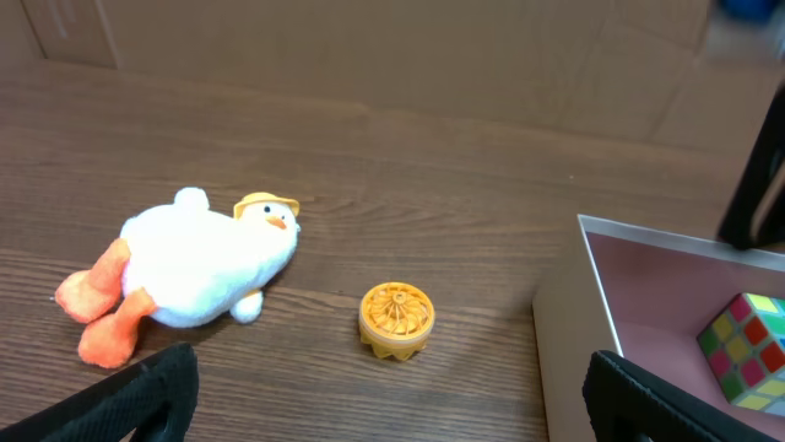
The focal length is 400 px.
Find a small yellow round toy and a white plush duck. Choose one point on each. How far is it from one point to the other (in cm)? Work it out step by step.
Small yellow round toy: at (396, 307), depth ~ 27.5 cm
White plush duck: at (189, 263), depth ~ 23.5 cm
Offset across the image ~ 12.8 cm
Depth offset = 27.5 - 23.5 = 4.0 cm
Straight-line distance = sqrt(offset across the image**2 + depth offset**2) = sqrt(12.8**2 + 4.0**2) = 13.4 cm
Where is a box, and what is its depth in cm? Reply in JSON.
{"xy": [642, 284], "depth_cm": 29.1}
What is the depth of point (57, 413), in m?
0.062
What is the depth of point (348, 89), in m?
0.581
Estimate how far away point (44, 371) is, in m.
0.235
